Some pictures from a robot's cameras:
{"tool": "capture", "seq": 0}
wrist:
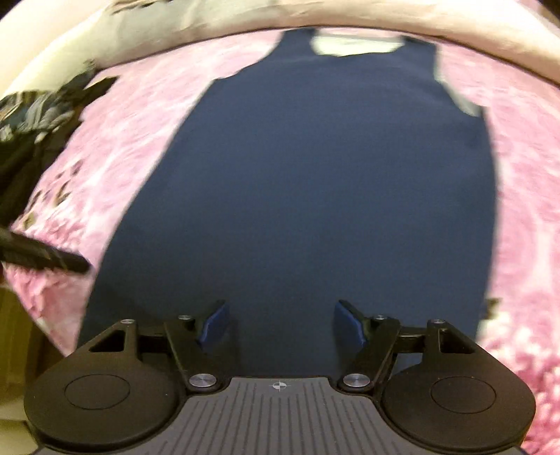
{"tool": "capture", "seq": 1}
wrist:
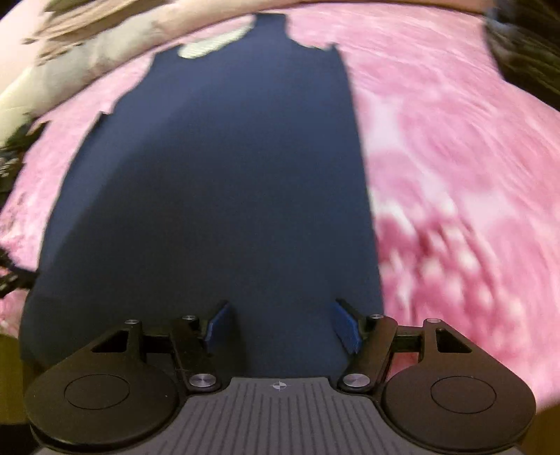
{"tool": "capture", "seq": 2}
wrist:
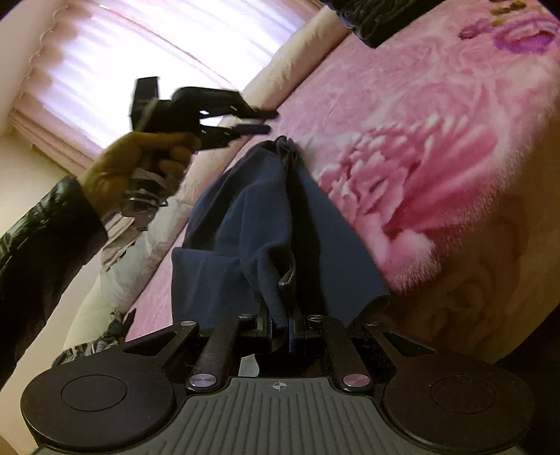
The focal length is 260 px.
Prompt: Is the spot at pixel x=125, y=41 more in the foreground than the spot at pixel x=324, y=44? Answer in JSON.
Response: {"answer": false}

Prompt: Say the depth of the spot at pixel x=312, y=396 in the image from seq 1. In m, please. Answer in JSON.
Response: {"answer_m": 0.054}

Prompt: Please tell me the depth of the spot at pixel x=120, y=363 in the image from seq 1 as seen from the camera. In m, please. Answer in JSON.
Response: {"answer_m": 0.058}

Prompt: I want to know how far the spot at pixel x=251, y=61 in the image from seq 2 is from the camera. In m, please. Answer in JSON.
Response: {"answer_m": 1.531}

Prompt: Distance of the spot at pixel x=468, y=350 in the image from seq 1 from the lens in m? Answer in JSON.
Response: {"answer_m": 0.064}

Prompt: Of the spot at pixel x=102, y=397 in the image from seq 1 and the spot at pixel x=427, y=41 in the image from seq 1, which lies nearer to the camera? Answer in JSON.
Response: {"answer": "spot at pixel x=102, y=397 in the image from seq 1"}

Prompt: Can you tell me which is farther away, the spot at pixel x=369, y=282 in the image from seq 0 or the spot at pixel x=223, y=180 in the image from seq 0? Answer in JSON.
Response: {"answer": "spot at pixel x=223, y=180 in the image from seq 0"}

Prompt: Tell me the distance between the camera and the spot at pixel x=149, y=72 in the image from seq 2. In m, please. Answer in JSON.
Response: {"answer_m": 1.402}

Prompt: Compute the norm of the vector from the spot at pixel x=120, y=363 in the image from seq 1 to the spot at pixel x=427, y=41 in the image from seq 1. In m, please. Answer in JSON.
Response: {"answer_m": 0.423}

